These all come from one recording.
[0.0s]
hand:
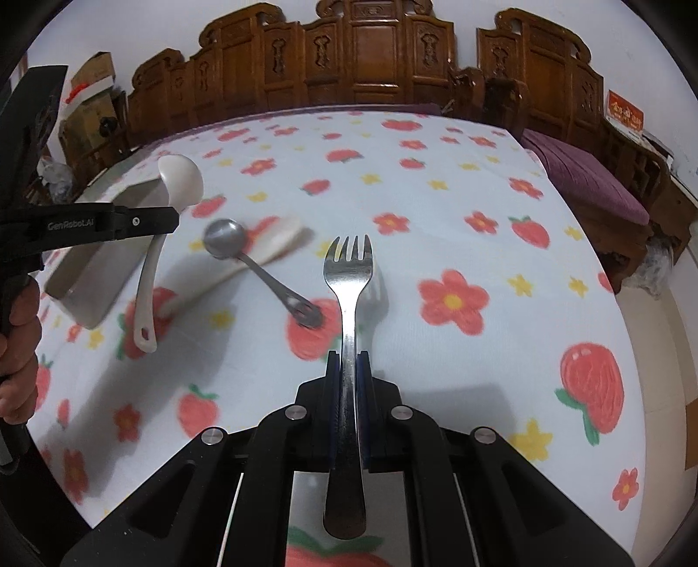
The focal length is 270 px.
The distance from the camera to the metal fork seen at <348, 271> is 143 mm.
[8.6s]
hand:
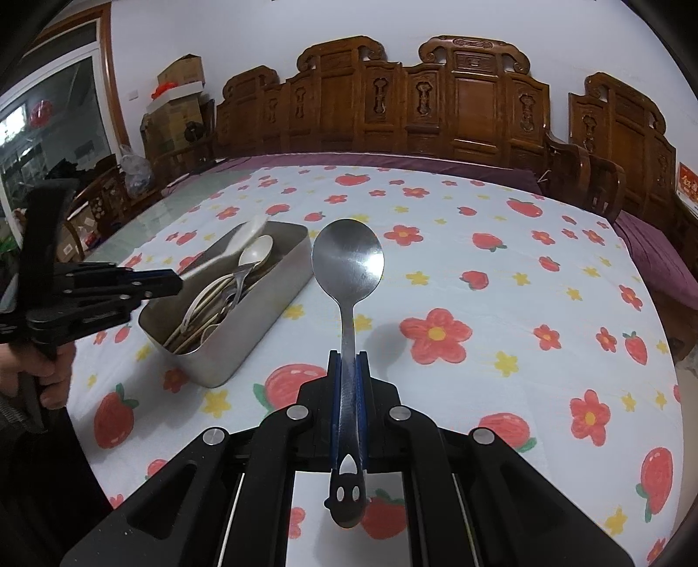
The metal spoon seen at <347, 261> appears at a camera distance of 152 mm.
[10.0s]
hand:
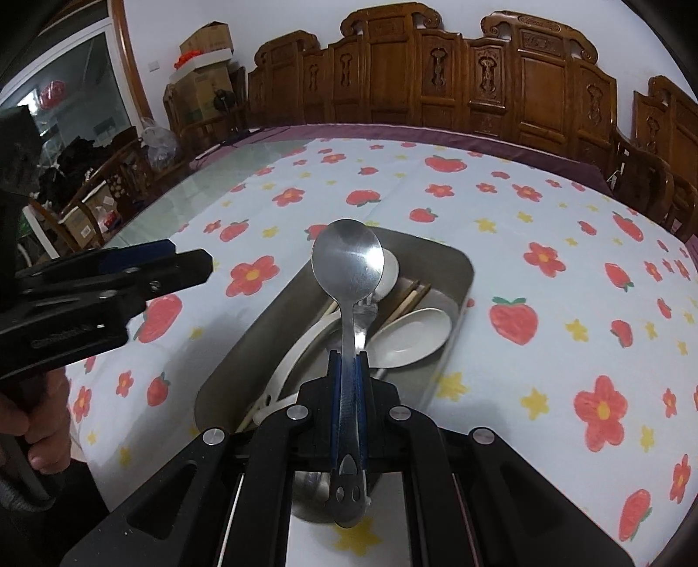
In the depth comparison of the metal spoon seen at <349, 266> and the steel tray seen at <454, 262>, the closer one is the metal spoon.
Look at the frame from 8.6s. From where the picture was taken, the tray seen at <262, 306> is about 252 mm away.
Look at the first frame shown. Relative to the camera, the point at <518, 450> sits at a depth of 116 mm.
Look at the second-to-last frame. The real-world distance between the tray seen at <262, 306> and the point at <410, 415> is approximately 204 mm.
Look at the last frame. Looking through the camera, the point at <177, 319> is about 267 mm away.
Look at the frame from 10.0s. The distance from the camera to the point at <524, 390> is 163 mm.
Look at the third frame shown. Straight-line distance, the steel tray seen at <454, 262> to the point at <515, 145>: 985 mm.
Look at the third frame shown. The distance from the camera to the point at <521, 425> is 147 mm.
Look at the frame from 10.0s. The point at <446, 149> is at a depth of 483 mm.
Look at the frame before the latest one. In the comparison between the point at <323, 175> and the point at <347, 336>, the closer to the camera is the point at <347, 336>.
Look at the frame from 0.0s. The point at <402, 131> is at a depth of 417 mm.
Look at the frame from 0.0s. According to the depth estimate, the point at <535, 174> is 317 mm from the camera.
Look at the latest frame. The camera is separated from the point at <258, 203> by 424 mm.
